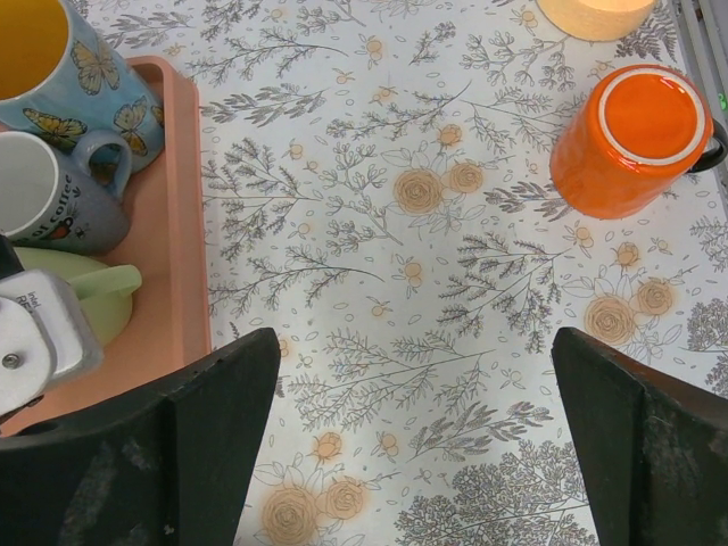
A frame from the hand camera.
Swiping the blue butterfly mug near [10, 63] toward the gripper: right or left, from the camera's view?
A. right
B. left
A. right
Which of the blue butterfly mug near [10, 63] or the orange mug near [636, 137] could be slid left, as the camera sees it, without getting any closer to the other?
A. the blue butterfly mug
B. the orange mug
A. the blue butterfly mug
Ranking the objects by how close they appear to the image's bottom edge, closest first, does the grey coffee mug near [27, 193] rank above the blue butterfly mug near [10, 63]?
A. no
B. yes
B. yes
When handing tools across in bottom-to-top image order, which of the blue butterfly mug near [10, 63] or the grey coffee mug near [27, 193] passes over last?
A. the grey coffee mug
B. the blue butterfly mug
B. the blue butterfly mug
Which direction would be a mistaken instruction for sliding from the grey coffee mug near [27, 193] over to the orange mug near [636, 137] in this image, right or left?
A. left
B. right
A. left
